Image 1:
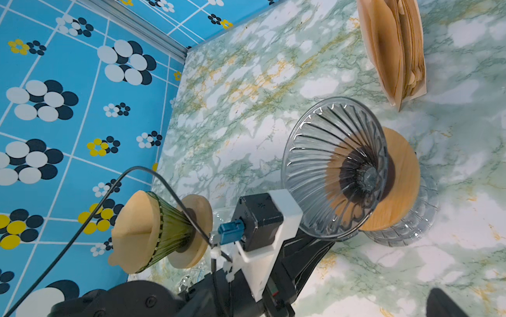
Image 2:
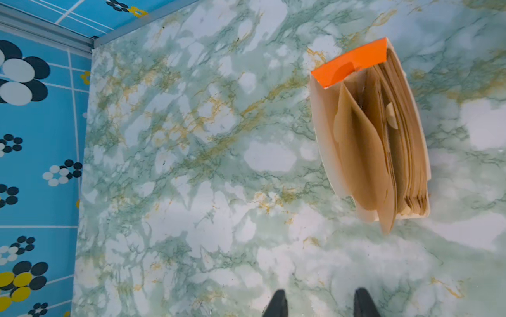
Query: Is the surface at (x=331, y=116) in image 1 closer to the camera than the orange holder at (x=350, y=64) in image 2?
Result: Nope.
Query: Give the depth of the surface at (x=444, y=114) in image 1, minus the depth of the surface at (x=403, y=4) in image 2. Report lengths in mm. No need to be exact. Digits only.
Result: 54
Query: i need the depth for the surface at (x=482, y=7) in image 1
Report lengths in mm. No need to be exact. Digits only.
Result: 281
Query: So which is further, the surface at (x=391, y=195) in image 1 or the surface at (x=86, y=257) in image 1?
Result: surface at (x=86, y=257) in image 1
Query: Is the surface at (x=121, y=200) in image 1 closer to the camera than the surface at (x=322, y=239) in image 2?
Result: Nope.
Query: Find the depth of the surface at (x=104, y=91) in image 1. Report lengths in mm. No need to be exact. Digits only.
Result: 858
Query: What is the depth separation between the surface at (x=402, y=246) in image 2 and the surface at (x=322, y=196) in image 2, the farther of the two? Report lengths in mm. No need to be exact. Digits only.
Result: 63
